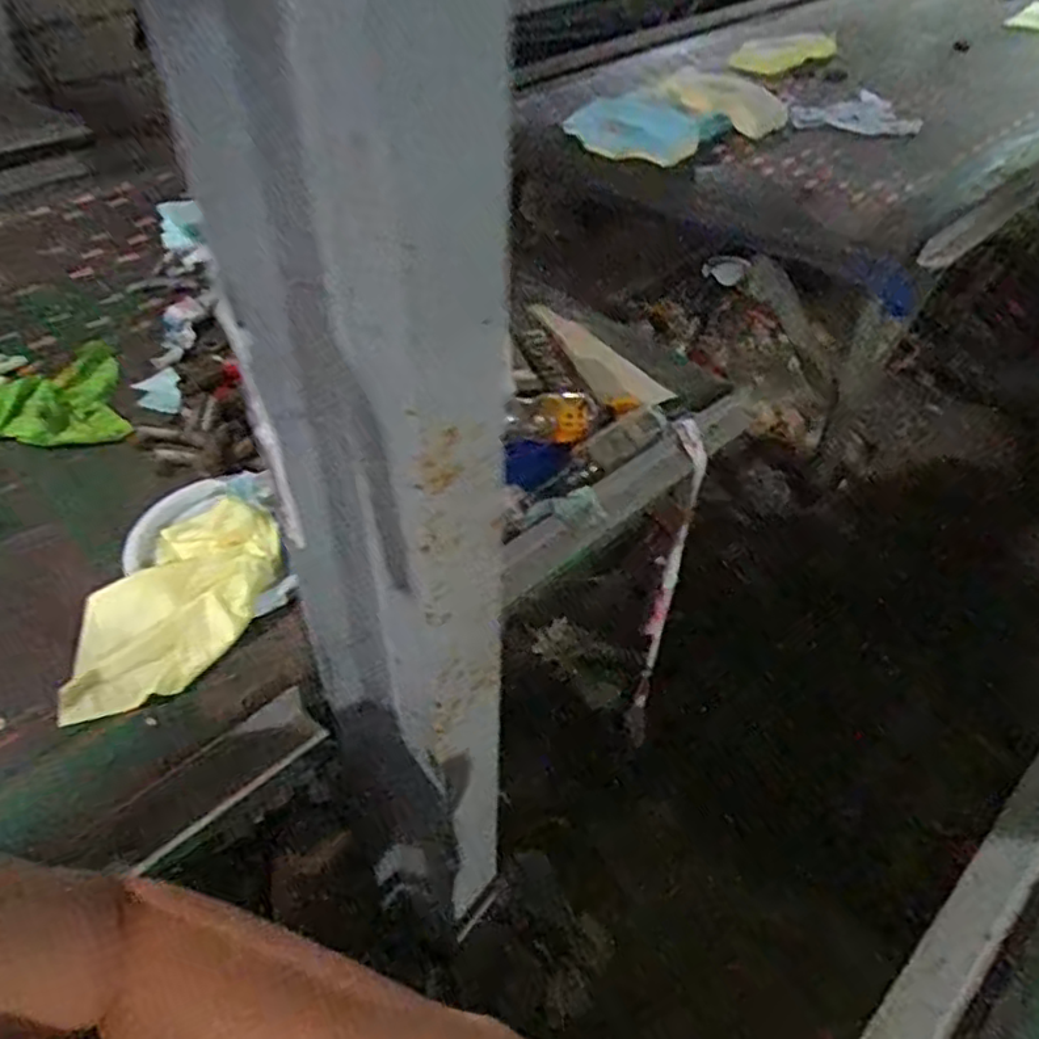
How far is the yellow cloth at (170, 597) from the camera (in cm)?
75.4
